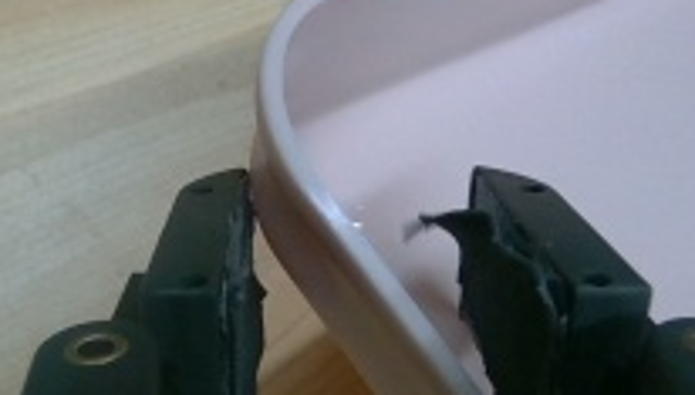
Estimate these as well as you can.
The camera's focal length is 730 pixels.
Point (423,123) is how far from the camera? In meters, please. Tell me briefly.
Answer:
Close to 0.172 metres.
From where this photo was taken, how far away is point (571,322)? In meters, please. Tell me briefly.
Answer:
I'd estimate 0.080 metres.
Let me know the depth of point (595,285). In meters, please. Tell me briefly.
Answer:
About 0.081 metres.
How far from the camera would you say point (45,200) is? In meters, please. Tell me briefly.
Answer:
Maybe 0.178 metres.
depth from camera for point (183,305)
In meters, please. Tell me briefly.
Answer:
I'd estimate 0.078 metres.
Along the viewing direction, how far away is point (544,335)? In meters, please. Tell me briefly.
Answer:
0.083 metres from the camera.
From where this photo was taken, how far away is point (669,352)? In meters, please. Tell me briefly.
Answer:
0.074 metres.
